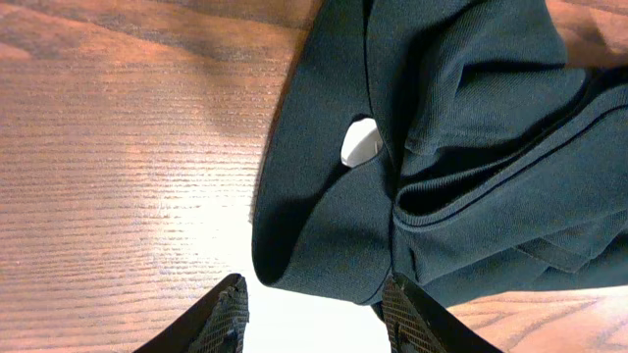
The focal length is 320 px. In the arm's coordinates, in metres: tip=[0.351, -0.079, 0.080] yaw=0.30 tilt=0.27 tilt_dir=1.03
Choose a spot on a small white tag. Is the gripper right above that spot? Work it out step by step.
Small white tag: at (363, 142)
Spot straight below the gripper: (284, 195)
Gap right in the picture: about 0.043 m
Gap up in the picture: about 0.028 m
Picture right, in the arm's axes = (cos(yaw), sin(yaw)) = (cos(0.30), sin(0.30)) = (0.955, 0.296)
Picture up, in the arm's axes = (-sin(yaw), cos(yaw)) = (-0.296, 0.955)
Move = gap right * picture right + gap up * picture up = 0.043 * (0.955, 0.296) + 0.028 * (-0.296, 0.955) = (0.033, 0.039) m
New position = tip + move = (0.351, -0.079) + (0.033, 0.039) = (0.384, -0.040) m
Distance to move = sqrt(0.033^2 + 0.039^2) = 0.051 m
Lined up (within 0.02 m)? 0.051 >= 0.02, so no
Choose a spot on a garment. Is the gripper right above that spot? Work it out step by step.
Garment: at (481, 210)
Spot straight below the gripper: (284, 195)
Gap right in the picture: about 0.102 m
Gap up in the picture: about -0.004 m
Picture right, in the arm's axes = (cos(yaw), sin(yaw)) = (cos(0.30), sin(0.30)) = (0.955, 0.296)
Picture up, in the arm's axes = (-sin(yaw), cos(yaw)) = (-0.296, 0.955)
Move = gap right * picture right + gap up * picture up = 0.102 * (0.955, 0.296) + (-0.004) * (-0.296, 0.955) = (0.099, 0.026) m
New position = tip + move = (0.351, -0.079) + (0.099, 0.026) = (0.450, -0.053) m
Distance to move = sqrt(0.099^2 + 0.026^2) = 0.102 m
Lined up (within 0.02 m)? 0.102 >= 0.02, so no
